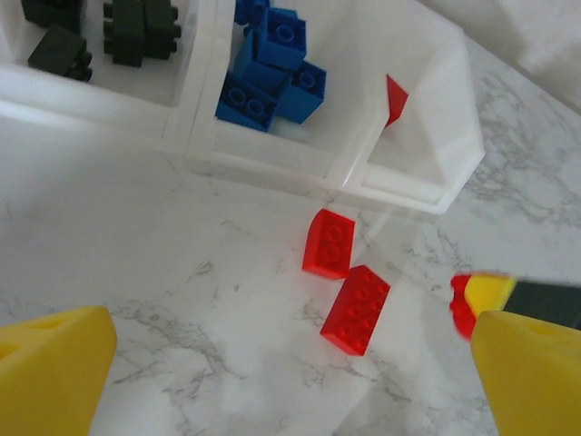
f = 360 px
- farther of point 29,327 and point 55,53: point 55,53
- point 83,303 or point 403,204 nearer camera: point 83,303
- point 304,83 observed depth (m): 0.287
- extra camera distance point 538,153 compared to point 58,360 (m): 0.443
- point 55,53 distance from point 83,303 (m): 0.149
